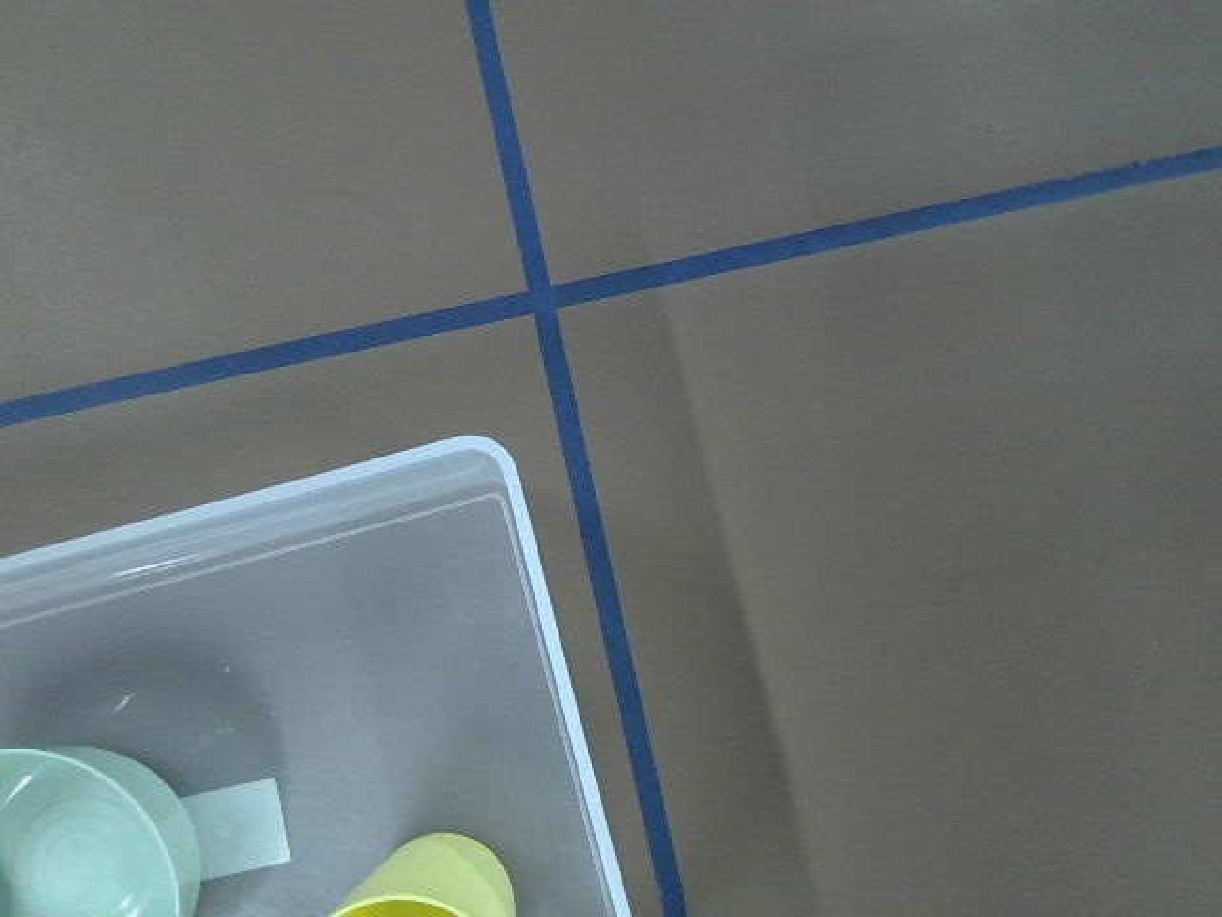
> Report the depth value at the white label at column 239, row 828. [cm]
The white label at column 239, row 828 sits about 36.5 cm away.
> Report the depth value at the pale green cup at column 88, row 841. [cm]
The pale green cup at column 88, row 841 sits about 36.4 cm away.
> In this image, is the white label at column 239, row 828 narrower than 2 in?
yep
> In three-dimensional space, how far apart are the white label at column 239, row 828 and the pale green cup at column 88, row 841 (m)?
Close to 0.062 m.
